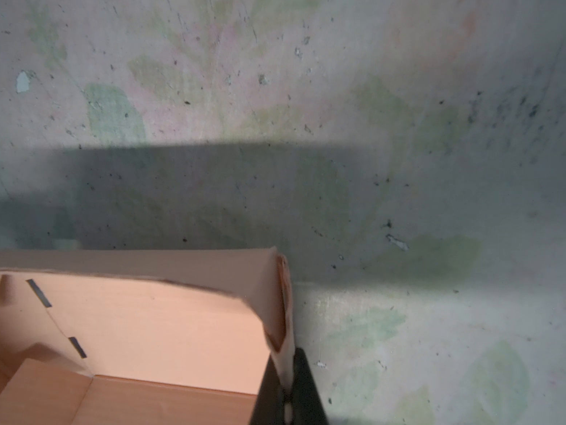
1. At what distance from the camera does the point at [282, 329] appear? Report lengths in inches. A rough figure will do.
4 inches
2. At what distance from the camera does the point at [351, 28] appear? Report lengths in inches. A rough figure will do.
4 inches
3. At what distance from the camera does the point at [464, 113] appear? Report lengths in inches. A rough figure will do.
4 inches
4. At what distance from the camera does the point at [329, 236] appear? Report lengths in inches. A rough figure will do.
5 inches
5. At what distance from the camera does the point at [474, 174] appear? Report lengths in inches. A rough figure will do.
4 inches
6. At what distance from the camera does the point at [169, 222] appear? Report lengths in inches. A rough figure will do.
6 inches
